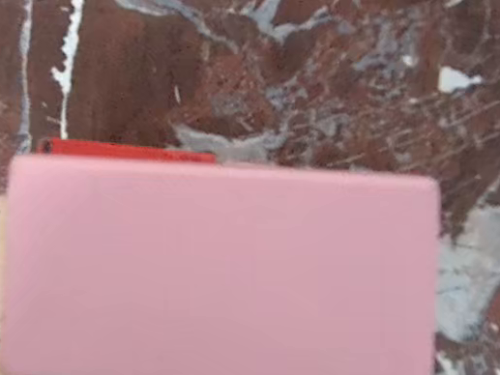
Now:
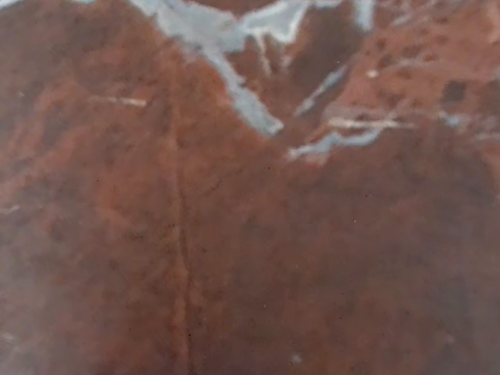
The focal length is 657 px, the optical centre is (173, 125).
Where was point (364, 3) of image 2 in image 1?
out of view
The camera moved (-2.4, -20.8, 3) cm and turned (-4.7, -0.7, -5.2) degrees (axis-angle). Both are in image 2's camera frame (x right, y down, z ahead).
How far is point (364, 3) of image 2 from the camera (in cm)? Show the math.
In image 1: out of view, so can't triangulate
Estimated depth ≈ 9.4 cm
